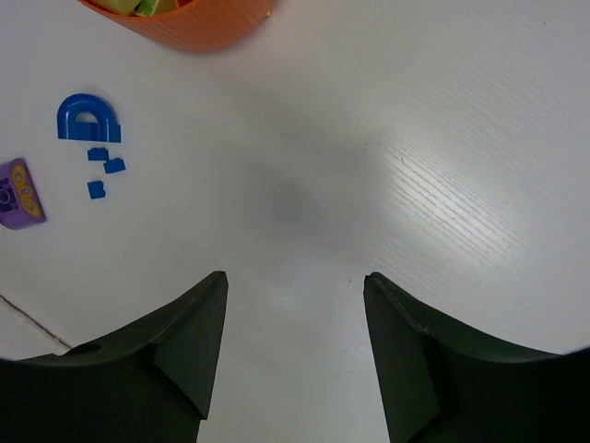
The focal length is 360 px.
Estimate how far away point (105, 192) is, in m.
0.331
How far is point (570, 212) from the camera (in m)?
0.269
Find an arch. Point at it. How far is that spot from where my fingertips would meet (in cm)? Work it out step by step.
Where the fingertips would meet: pixel (294, 278), depth ≈ 14.9 cm
Arch: pixel (88, 117), depth ≈ 31.4 cm
Ahead = object depth − fingertip depth = 31.4 − 14.9 = 16.5 cm
Right of the fingertips ≈ -18.4 cm
Down from the fingertips ≈ -11.6 cm
Distance = √(ahead² + right² + down²) = √(16.5² + (-18.4)² + (-11.6)²) = 27.3 cm
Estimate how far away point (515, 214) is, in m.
0.275
